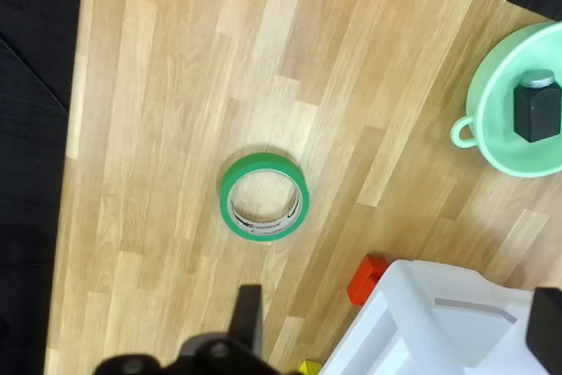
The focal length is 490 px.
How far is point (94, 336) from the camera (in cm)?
65.4
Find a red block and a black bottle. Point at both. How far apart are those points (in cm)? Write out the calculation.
Red block: pixel (373, 265), depth ≈ 62.4 cm
Black bottle: pixel (536, 92), depth ≈ 50.3 cm
Gap in the image plane ≈ 23.7 cm
Depth gap = 62.4 - 50.3 = 12.1 cm
Straight-line distance = √(gap in the image plane² + depth gap²) = √(23.7² + 12.1²) = 26.6 cm
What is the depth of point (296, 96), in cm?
51.1
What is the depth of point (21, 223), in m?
1.376
